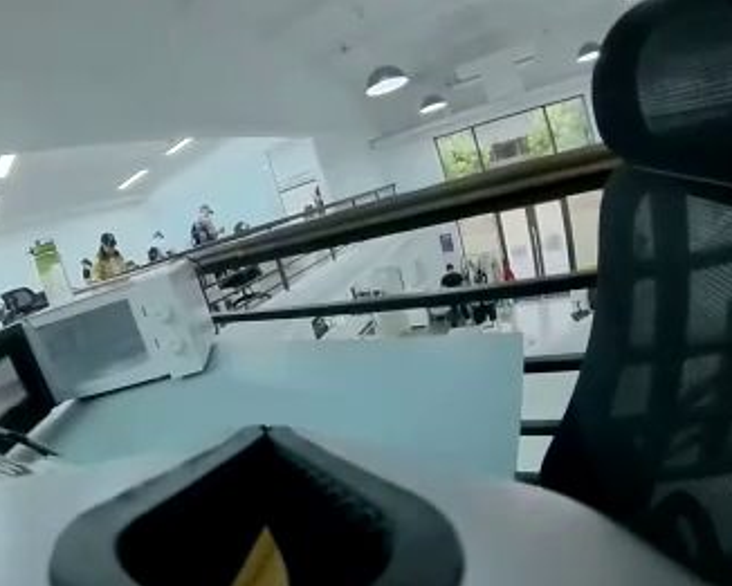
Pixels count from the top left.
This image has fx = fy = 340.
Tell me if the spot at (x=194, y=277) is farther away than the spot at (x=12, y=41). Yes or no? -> No
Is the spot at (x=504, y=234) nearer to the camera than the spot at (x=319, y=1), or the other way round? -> The spot at (x=319, y=1)
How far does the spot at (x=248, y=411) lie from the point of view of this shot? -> 0.537 m
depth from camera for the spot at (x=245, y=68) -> 3.416 m
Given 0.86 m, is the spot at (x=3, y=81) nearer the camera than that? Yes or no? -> No
